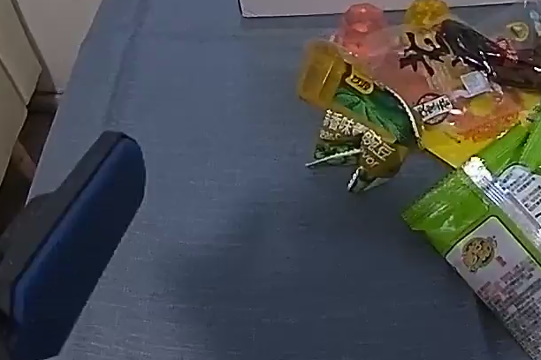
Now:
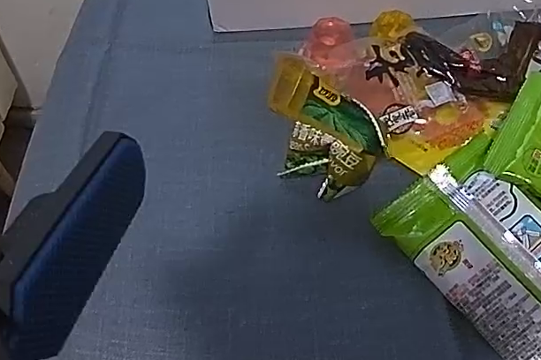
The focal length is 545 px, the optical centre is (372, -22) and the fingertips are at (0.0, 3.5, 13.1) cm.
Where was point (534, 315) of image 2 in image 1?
out of view
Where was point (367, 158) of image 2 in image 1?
[399, 149]
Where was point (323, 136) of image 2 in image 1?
[354, 125]
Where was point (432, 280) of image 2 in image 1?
[464, 277]
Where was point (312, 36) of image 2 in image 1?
[344, 23]
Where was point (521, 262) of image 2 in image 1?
out of view
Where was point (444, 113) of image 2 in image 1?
[479, 104]
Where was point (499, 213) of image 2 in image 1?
[534, 209]
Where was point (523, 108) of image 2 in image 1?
out of view
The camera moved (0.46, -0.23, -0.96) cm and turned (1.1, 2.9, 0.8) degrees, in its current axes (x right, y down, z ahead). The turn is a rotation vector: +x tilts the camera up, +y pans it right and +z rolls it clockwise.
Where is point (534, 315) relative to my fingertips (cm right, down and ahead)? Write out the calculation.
Match in image 1: out of view, so can't triangulate
Estimated depth ≈ 21.3 cm
Right of the camera ≈ 7.6 cm
Down from the camera ≈ 15.9 cm
Offset = (right, down, depth) - fingertips = (7.6, 15.9, 21.3) - (0.0, 3.5, 13.1) = (7.6, 12.4, 8.2) cm
Between the fingers? no
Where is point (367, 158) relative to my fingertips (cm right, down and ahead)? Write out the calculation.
Match in image 1: (399, 149)
Lens distortion: small
With the camera's turn undone = (399, 149) rotated by (-1.1, -2.9, -0.8) degrees = (374, 160)
Disparity in x = 374 - 367 = 7 px, too small to triangulate
Estimated depth ≈ 27.5 cm
Right of the camera ≈ -0.3 cm
Down from the camera ≈ 9.5 cm
Offset = (right, down, depth) - fingertips = (-0.3, 9.5, 27.5) - (0.0, 3.5, 13.1) = (-0.3, 6.0, 14.4) cm
Between the fingers? no
